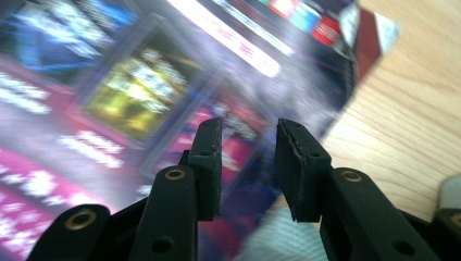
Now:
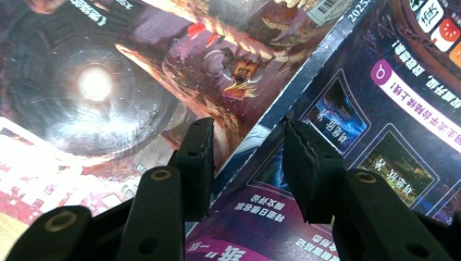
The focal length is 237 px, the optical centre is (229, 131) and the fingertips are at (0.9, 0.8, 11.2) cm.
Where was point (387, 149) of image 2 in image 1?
[157, 40]
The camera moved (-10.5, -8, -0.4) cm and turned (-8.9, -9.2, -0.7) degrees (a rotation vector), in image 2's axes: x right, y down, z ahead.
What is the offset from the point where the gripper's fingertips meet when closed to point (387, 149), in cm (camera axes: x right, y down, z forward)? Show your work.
In image 1: (157, 40)
Lens distortion: small
With the camera's turn undone = (157, 40) rotated by (8.9, 9.2, 0.7) degrees = (195, -2)
Parallax in x = 195 - 387 = -192 px
Pixels from centre = 195 - 229 = -34 px
Depth = (focal length * move right - pixels from centre * move ahead) / parallax = (237 * (-10.5) - (-34) * (-0.4)) / (-192) = (-2488.5 - 13.6) / (-192) = -2502.1 / (-192) = 13.0 cm
Right of the camera = (x - centre x) * depth / focal length = (387 - 229) * 13.0 / 237 = 8.7 cm
Down from the camera = (y - centre y) * depth / focal length = (149 - 131) * 13.0 / 237 = 1.0 cm
From the fingertips = (right, down, depth) - fingertips = (8.7, 1.0, 13.0) - (0.9, 0.8, 11.2) = (7.8, 0.2, 1.8) cm
Would the fingertips close on that exact spot? no
